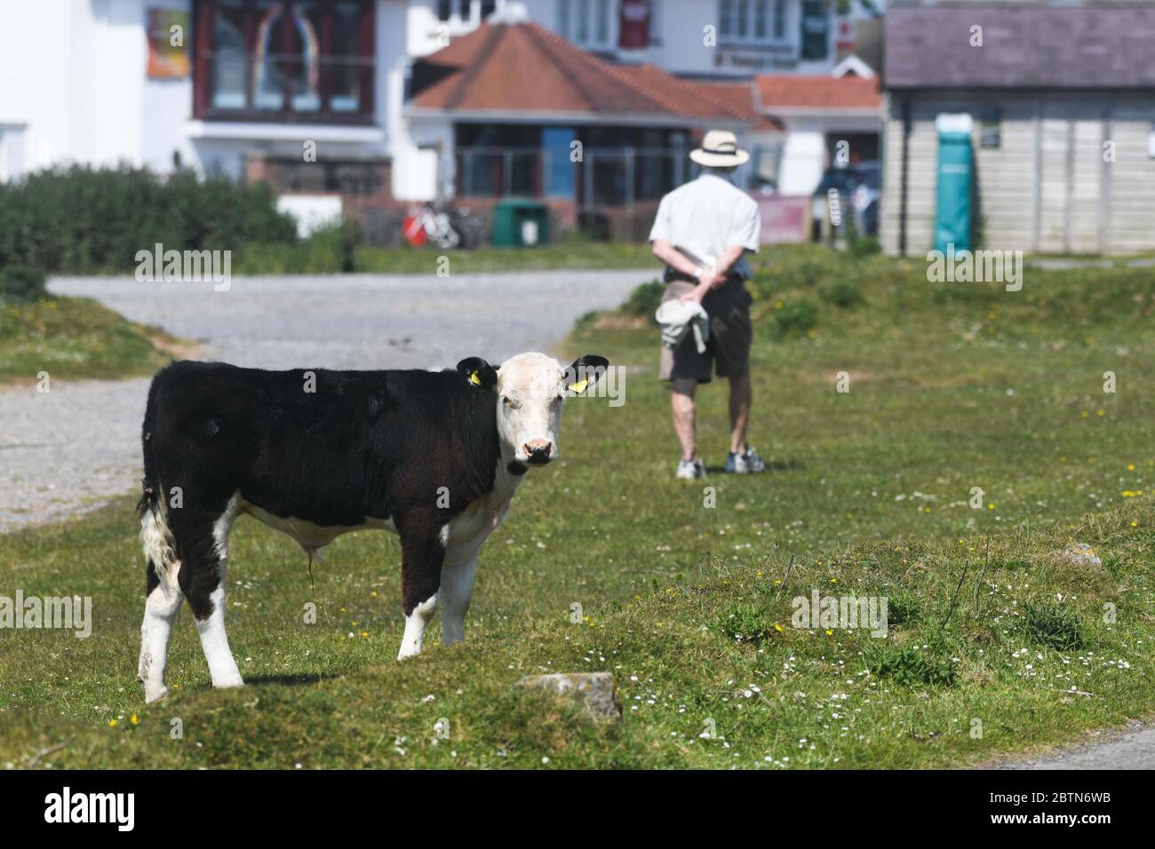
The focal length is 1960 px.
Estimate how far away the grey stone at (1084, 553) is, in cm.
1135.2
